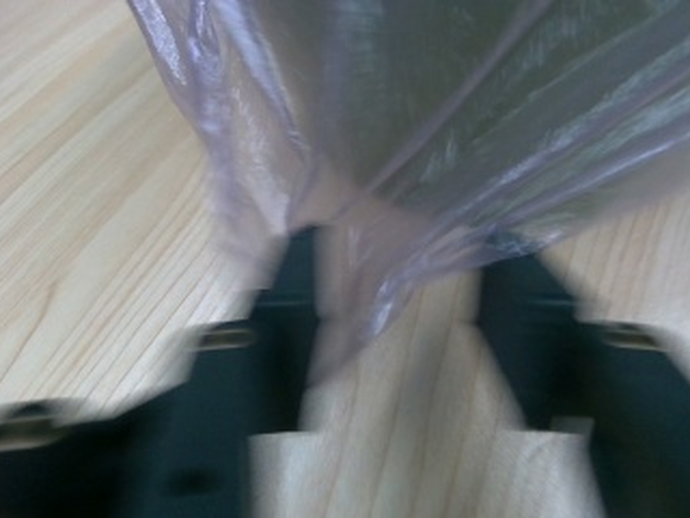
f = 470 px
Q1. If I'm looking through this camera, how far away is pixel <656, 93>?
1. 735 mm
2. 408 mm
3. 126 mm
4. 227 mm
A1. 3

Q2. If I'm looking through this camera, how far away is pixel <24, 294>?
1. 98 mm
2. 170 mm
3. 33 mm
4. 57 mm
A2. 2

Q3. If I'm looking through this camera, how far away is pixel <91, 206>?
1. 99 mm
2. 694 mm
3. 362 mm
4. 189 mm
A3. 4

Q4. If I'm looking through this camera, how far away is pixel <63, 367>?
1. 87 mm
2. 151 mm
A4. 2

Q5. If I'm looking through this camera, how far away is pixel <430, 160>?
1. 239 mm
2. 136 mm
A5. 2

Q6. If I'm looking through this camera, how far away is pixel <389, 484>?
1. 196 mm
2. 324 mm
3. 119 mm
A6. 3

